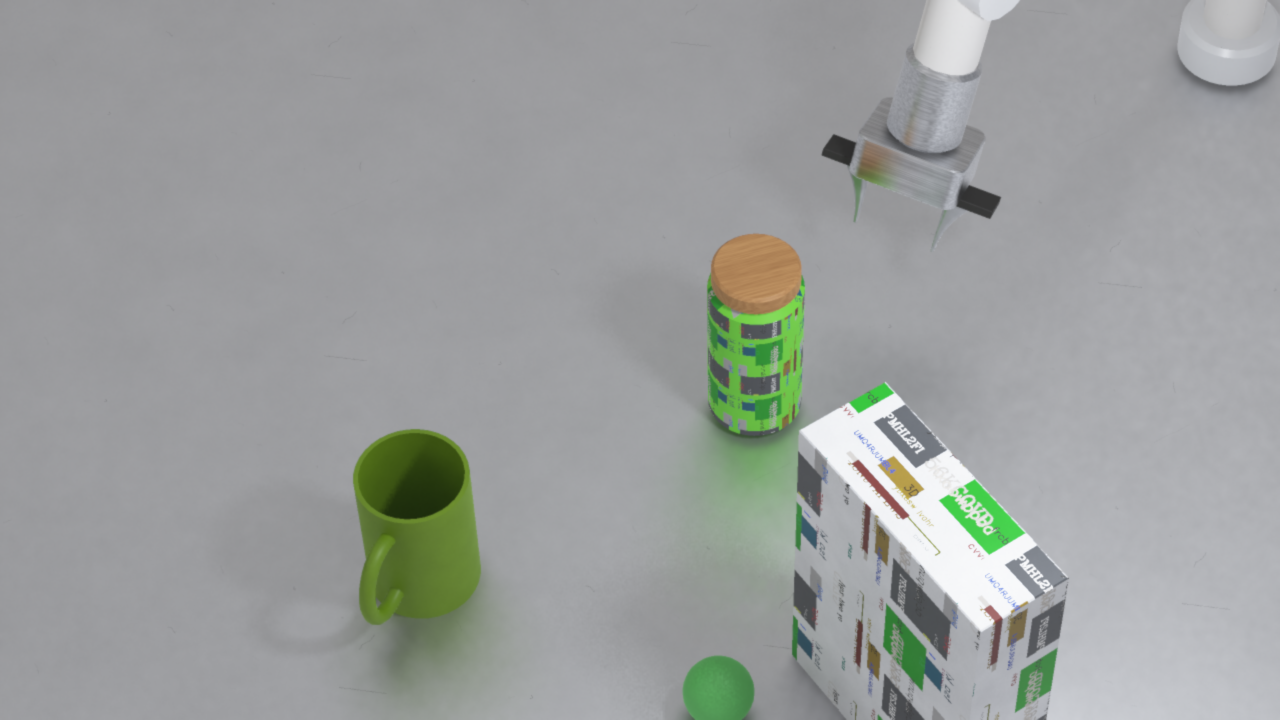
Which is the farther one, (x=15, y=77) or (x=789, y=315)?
(x=15, y=77)

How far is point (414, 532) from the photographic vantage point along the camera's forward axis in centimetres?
174.1

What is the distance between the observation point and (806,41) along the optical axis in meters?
2.113

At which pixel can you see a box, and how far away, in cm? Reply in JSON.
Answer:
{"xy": [915, 577], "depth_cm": 156.9}

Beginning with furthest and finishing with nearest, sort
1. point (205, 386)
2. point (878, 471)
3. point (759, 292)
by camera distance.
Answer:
1. point (205, 386)
2. point (759, 292)
3. point (878, 471)

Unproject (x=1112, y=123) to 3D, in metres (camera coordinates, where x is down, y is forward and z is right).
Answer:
(-0.165, 2.057, 0.330)

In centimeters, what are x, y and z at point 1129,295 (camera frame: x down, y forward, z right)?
(-4.3, 196.0, 32.5)

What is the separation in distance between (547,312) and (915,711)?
0.438 meters

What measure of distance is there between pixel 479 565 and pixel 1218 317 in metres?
0.520

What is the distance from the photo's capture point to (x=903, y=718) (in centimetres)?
167.9

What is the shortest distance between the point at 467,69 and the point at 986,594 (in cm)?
71.9

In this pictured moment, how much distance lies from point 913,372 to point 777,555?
0.560ft

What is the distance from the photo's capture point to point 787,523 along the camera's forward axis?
1851mm

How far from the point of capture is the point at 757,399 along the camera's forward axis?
1.857 m

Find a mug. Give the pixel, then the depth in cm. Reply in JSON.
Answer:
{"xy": [420, 549], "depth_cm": 175.5}

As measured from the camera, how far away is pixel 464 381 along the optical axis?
6.325 ft

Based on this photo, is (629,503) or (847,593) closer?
(847,593)

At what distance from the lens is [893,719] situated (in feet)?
5.557

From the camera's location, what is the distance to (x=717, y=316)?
1812 mm
